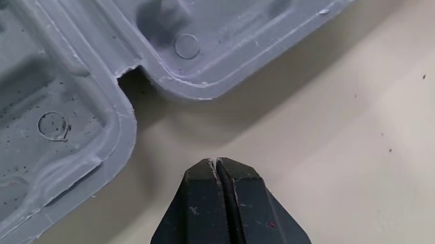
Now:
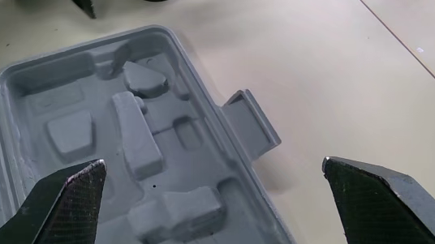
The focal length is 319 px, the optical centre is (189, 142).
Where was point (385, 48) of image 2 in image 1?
out of view
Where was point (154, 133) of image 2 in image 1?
out of view
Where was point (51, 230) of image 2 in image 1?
on the gripper
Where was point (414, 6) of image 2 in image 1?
out of view
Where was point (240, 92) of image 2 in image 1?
out of view
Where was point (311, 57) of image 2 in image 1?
out of view
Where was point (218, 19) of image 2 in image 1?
out of view
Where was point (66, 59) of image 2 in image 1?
out of view
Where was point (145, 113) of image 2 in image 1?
out of view
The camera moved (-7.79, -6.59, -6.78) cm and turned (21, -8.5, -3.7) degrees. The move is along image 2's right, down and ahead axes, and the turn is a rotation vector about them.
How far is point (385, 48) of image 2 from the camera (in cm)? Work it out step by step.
Same point in image 1: out of view, so can't triangulate
Depth ≈ 25.3 cm
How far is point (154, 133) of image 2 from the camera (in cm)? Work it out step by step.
Same point in image 1: out of view, so can't triangulate
Depth ≈ 19.8 cm
